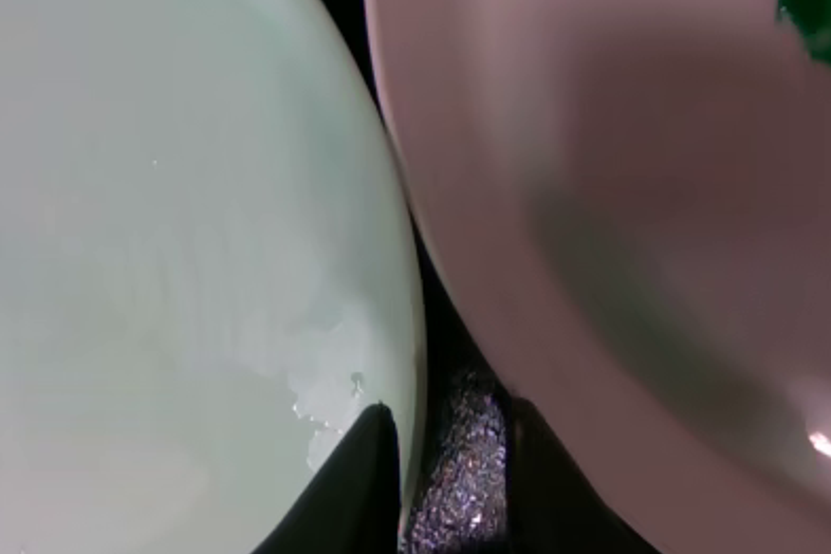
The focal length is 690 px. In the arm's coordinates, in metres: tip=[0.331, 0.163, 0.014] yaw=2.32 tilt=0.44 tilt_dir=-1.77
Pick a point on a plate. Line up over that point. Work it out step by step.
Plate: pixel (747, 64)
Where the gripper would land: (469, 409)
Error right in the image ≈ 0.040 m
Error up in the image ≈ 0.055 m
Image right, in the arm's axes = (cos(yaw), sin(yaw)) = (cos(2.32), sin(2.32)) = (-0.681, 0.732)
Image up, in the arm's axes = (-sin(yaw), cos(yaw)) = (-0.732, -0.681)
Move = error right * image right + error up * image up = 0.040 * (-0.681, 0.732) + 0.055 * (-0.732, -0.681) = (-0.068, -0.008) m
New position = tip + move = (0.331, 0.163) + (-0.068, -0.008) = (0.263, 0.155) m
Distance to move = sqrt((-0.068)^2 + (-0.008)^2) = 0.068 m
Lined up already (within 0.02 m)? 0.068 >= 0.02, so no
